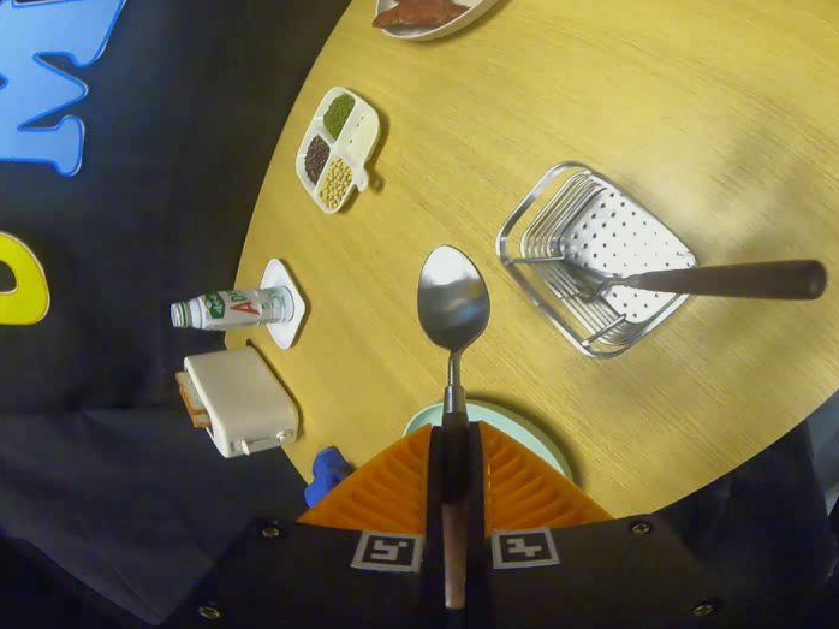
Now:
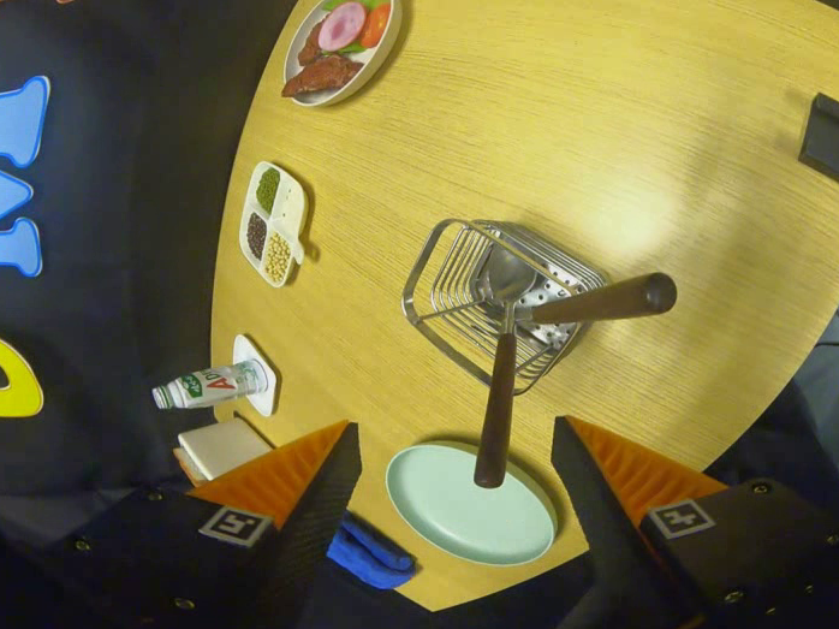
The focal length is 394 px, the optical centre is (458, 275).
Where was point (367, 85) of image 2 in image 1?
[468, 28]
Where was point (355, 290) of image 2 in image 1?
[415, 229]
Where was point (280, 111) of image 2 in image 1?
[364, 41]
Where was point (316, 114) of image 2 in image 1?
[405, 49]
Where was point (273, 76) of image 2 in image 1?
[362, 7]
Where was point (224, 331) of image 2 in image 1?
[257, 252]
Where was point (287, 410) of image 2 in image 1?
[307, 345]
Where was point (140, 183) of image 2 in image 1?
[200, 94]
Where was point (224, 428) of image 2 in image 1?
[233, 356]
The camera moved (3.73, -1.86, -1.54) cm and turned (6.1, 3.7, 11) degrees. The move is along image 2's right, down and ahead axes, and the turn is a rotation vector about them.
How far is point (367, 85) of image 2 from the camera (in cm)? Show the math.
Match in image 1: (468, 28)
Lens distortion: too large to triangulate
Estimated depth ≈ 40.0 cm
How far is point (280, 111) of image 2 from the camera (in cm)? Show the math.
Match in image 1: (364, 41)
Lens distortion: too large to triangulate
Estimated depth ≈ 51.2 cm
